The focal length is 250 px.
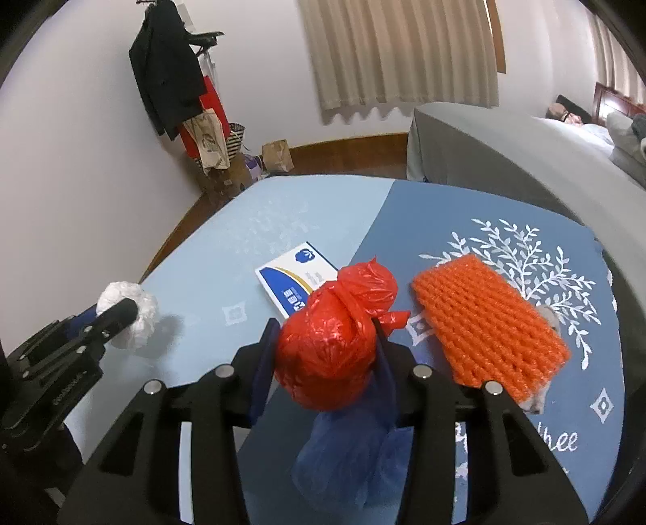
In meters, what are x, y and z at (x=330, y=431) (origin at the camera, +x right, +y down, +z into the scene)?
(0.003, 0.082, 0.103)

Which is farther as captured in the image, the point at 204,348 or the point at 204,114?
the point at 204,114

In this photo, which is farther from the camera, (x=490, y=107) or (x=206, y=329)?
(x=490, y=107)

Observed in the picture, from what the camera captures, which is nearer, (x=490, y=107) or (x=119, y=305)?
(x=119, y=305)

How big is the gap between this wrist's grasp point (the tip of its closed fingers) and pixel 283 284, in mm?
71

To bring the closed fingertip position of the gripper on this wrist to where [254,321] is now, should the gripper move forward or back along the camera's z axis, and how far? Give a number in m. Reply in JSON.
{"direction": "forward", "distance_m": 0.080}

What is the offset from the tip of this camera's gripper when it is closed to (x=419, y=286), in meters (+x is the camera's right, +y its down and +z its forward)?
(0.074, -0.020, 0.056)

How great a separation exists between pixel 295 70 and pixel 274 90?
229 mm

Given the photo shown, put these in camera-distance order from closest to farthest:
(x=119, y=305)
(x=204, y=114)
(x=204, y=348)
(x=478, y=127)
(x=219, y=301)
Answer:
1. (x=119, y=305)
2. (x=204, y=348)
3. (x=219, y=301)
4. (x=478, y=127)
5. (x=204, y=114)

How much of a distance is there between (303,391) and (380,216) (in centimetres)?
23.3

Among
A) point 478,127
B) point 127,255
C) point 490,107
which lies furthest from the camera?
point 490,107

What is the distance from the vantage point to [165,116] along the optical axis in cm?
84.1

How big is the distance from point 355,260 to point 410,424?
18.6 centimetres

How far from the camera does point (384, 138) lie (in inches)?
69.71

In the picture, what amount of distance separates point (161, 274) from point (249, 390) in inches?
11.95

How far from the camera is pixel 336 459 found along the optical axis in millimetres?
92

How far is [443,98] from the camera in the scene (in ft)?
4.713

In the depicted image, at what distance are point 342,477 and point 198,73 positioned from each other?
1.192 m

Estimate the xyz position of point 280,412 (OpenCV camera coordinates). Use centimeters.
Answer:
(-3.0, 10.0, 14.6)

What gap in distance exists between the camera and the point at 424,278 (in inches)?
7.32

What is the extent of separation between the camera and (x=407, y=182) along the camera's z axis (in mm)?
330

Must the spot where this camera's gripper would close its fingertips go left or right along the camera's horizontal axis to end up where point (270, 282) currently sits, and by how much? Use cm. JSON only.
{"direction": "left", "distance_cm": 4.4}

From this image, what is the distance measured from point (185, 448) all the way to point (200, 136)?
130.9 centimetres

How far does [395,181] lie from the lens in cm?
33.7

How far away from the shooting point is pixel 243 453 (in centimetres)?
12.4

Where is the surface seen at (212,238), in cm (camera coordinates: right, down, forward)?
(-16.0, -3.8, 32.9)

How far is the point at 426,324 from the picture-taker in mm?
173
